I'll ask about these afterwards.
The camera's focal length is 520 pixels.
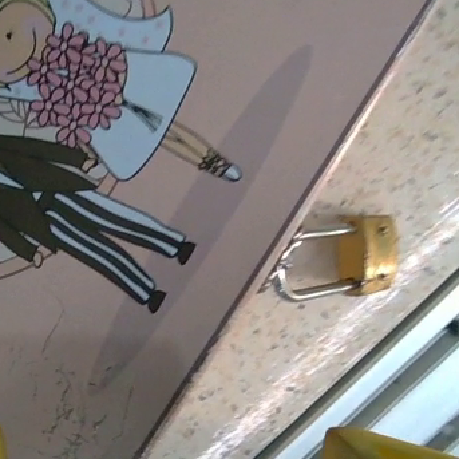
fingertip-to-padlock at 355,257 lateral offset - 72 mm to the right
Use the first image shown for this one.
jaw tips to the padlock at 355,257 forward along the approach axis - 107 mm
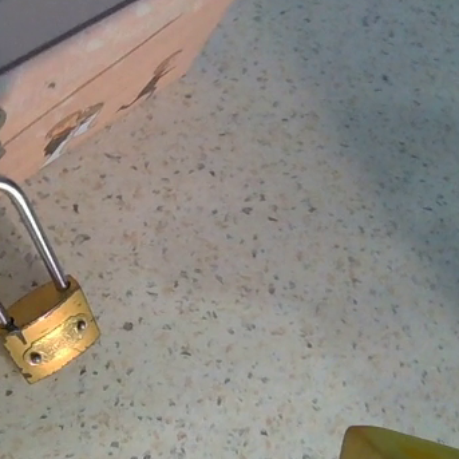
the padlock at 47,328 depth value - 162 mm
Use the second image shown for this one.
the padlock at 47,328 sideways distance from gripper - 36 mm to the left
